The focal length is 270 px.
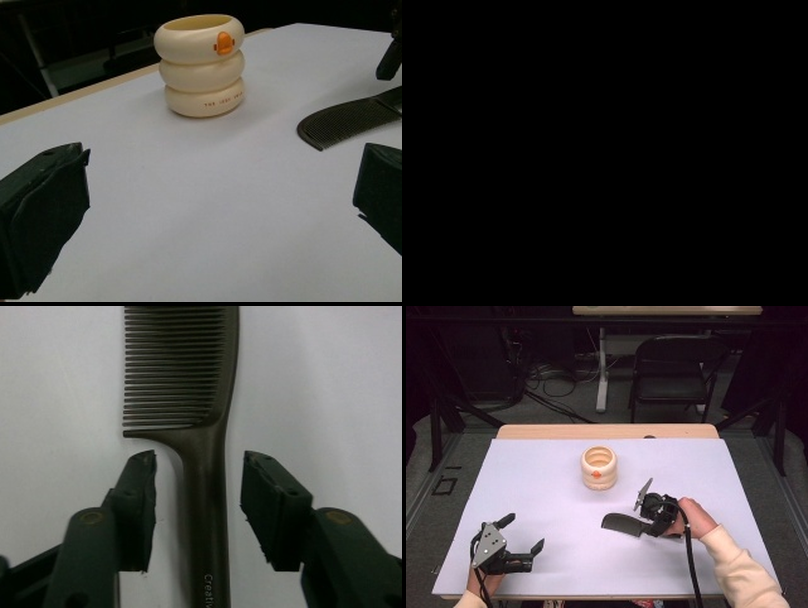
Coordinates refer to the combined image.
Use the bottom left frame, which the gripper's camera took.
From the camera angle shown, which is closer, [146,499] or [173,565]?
[146,499]

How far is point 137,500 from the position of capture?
0.07 meters

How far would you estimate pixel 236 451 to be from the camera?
13.4 cm

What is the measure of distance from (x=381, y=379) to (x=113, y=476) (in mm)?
140

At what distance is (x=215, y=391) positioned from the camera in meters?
0.13

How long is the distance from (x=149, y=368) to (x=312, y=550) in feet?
0.32

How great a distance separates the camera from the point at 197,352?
0.416 ft

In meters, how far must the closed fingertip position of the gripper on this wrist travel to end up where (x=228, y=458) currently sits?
0.03

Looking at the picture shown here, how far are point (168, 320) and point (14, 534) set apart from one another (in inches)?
4.80

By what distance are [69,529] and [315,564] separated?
0.196ft

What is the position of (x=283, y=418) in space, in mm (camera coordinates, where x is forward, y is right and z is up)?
(137, 40, 19)

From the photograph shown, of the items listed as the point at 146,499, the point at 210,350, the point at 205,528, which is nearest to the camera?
the point at 146,499

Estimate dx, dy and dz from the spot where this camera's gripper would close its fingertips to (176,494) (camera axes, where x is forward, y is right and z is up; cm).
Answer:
(1.8, -1.1, -1.1)

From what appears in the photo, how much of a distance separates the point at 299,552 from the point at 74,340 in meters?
0.12

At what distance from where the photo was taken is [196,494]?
0.11 meters

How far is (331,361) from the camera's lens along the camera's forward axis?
139mm

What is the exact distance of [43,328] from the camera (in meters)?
0.12

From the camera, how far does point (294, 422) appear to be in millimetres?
138

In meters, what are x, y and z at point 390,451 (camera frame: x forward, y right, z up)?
(0.147, 0.095, 0.003)

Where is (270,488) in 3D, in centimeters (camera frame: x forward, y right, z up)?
(7.9, 1.9, -0.9)

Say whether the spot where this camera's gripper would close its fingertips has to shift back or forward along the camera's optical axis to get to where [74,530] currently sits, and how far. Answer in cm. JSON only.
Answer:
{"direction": "back", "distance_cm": 5.1}

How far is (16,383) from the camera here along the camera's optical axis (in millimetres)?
116

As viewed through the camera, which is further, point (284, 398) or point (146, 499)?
point (284, 398)

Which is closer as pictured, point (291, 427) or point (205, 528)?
point (205, 528)

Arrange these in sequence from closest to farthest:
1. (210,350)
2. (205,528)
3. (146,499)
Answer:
(146,499) → (205,528) → (210,350)

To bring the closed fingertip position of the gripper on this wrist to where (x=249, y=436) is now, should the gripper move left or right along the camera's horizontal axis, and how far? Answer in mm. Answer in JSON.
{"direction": "right", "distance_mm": 24}

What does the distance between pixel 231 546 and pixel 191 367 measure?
0.290 ft
